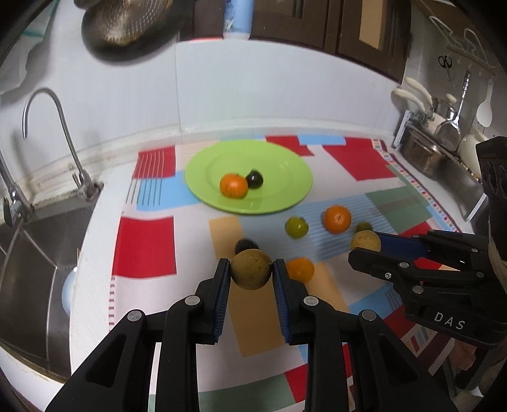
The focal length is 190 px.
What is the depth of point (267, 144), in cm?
39.2
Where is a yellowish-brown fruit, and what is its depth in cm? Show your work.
Position in the image: (250, 269)
Edges: (231, 269), (270, 269)
Size in pixels = 270 - 231 = 39 px
Actual size: about 2.3 cm
Depth = focal length * actual size / size in pixels = 190 * 2.3 / 39 = 11.2 cm
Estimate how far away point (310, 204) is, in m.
0.30
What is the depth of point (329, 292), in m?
0.20
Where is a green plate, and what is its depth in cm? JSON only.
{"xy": [285, 173], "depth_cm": 34.2}
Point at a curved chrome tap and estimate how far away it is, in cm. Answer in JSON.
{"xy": [88, 189], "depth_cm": 29.4}
